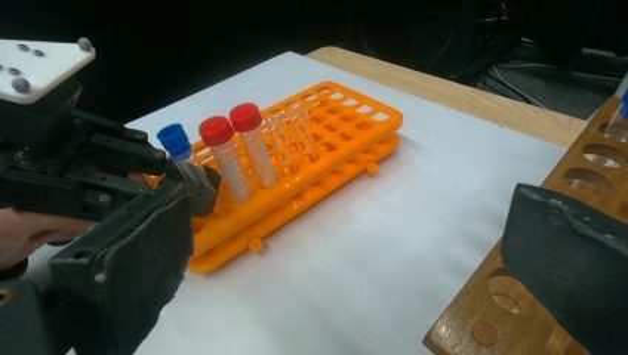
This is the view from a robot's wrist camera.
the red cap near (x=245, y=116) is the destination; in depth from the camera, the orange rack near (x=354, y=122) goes closer
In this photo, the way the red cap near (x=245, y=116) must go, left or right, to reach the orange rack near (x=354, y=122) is right.
